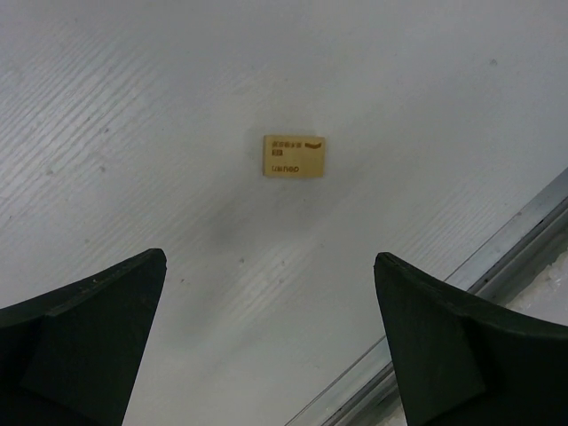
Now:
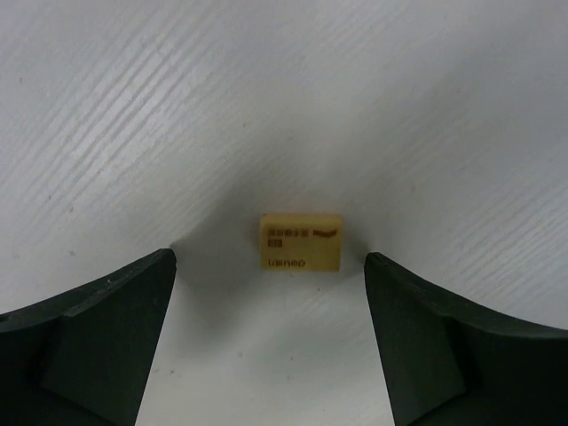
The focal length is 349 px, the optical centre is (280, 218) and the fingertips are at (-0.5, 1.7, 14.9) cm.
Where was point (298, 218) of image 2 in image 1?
[293, 136]
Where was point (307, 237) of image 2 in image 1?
[300, 148]
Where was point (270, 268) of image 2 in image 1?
[273, 173]
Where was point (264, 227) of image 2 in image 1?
[267, 142]
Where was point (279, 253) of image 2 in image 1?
[280, 160]
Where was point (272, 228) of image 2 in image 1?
[274, 141]
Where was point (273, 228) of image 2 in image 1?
[276, 141]
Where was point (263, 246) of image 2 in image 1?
[267, 156]
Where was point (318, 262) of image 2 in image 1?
[307, 168]
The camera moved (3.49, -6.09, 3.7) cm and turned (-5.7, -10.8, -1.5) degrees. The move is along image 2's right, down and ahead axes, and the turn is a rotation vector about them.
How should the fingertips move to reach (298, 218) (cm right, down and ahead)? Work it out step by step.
In image 1: (293, 136)
Lens distortion: small
With the camera's turn undone = (293, 136) rotated by (5.7, 10.8, 1.5) degrees = (364, 97)
Parallax in y = 97 - 218 = -121 px
Pixels from centre = 97 - 218 = -121 px
Depth = (focal length * move down - pixels from centre * move ahead) / parallax = (349 * (-6.09) - (-121) * 3.7) / (-121) = (-2125.41 - (-447.7)) / (-121) = -1677.71 / (-121) = 13.9 cm
Right of the camera = (x - centre x) * depth / focal length = (298 - 280) * 13.9 / 349 = 0.7 cm
Down from the camera = (y - centre y) * depth / focal length = (218 - 218) * 13.9 / 349 = 0.0 cm
Offset = (right, down, depth) - fingertips = (0.7, 0.0, 13.9) - (-0.5, 1.7, 14.9) = (1.2, -1.7, -1.0) cm
Between the fingers? no
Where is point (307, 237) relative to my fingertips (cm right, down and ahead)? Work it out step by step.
In image 1: (300, 148)
Lens distortion: small
With the camera's turn undone = (300, 148) rotated by (5.7, 10.8, 1.5) degrees = (371, 110)
Parallax in y = 110 - 237 = -127 px
Pixels from centre = 110 - 218 = -108 px
Depth = (focal length * move down - pixels from centre * move ahead) / parallax = (349 * (-6.09) - (-108) * 3.7) / (-127) = (-2125.41 - (-399.6)) / (-127) = -1725.81 / (-127) = 13.6 cm
Right of the camera = (x - centre x) * depth / focal length = (307 - 280) * 13.6 / 349 = 1.1 cm
Down from the camera = (y - centre y) * depth / focal length = (237 - 218) * 13.6 / 349 = 0.7 cm
Offset = (right, down, depth) - fingertips = (1.1, 0.7, 13.6) - (-0.5, 1.7, 14.9) = (1.6, -1.0, -1.3) cm
Between the fingers? maybe
